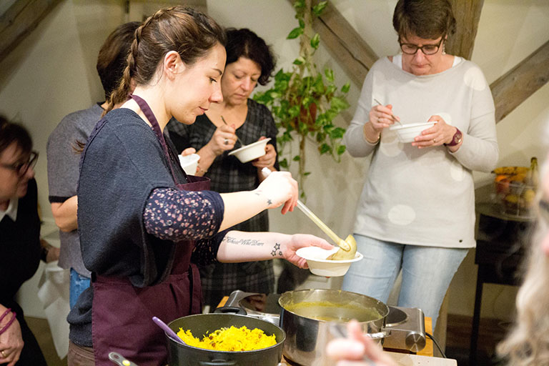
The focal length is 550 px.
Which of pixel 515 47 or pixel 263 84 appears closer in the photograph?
pixel 263 84

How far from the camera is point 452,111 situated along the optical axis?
2178mm

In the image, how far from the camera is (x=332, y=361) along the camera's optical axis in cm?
115

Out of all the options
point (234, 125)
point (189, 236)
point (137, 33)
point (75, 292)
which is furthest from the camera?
point (234, 125)

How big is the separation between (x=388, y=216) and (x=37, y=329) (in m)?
2.28

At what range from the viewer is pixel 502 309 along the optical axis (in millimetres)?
3303

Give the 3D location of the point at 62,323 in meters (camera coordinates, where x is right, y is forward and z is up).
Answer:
(-1.04, 2.71, -0.69)

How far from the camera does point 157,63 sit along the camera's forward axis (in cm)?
127

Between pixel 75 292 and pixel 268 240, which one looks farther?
pixel 75 292

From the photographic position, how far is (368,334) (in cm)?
118

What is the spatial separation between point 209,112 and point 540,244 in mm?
1868

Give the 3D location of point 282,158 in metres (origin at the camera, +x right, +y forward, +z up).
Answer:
(0.04, 3.26, 0.15)

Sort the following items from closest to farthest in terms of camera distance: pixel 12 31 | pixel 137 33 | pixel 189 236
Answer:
pixel 189 236, pixel 137 33, pixel 12 31

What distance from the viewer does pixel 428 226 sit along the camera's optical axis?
220 cm

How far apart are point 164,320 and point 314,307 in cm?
38

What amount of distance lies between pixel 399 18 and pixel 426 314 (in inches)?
46.5

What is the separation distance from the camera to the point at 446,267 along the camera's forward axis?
86.7 inches

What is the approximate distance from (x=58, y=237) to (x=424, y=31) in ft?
7.91

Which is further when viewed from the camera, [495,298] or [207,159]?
[495,298]

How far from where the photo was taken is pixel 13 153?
2373 mm

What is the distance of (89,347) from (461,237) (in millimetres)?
1483

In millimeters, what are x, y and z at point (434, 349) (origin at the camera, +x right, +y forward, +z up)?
(720, 2469, -749)

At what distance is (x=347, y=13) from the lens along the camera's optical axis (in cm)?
308
